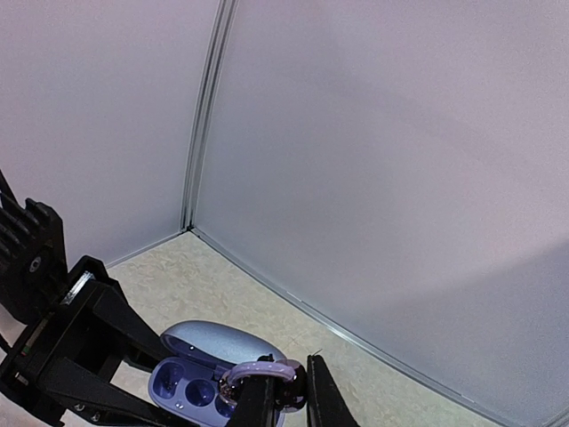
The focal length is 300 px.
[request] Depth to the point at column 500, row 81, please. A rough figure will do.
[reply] 38 centimeters
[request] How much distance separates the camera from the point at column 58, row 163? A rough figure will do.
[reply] 46 centimeters
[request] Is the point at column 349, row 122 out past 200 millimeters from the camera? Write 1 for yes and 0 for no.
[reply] 1
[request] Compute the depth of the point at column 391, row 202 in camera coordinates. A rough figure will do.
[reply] 55 centimeters
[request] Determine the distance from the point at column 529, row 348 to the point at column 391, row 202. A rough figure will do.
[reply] 45 centimeters
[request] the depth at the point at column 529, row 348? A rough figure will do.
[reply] 46 centimeters
